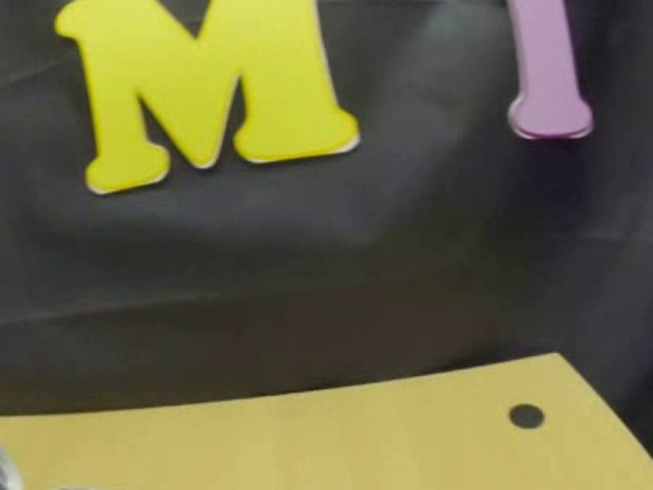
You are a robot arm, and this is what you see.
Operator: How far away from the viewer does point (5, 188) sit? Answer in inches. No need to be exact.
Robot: Roughly 26in.
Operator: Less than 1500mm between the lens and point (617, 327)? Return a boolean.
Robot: True
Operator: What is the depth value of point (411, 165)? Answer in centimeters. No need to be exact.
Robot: Roughly 66cm.
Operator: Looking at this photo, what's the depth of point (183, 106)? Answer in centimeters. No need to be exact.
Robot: Roughly 63cm.
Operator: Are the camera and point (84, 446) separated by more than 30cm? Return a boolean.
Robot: True
